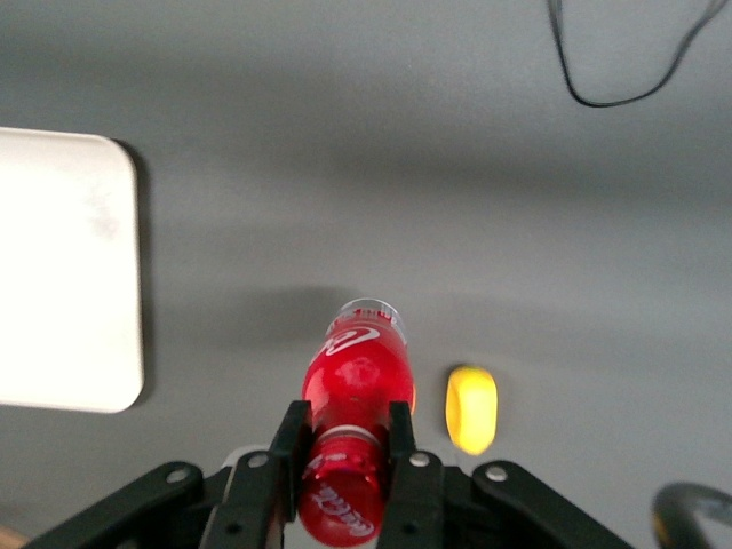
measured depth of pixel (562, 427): 17.5 in
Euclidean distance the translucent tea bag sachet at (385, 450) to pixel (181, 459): not in the image
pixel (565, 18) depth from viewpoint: 14.4 in
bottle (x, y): (357, 383)
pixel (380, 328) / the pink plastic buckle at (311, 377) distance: can't see any pink plastic buckle
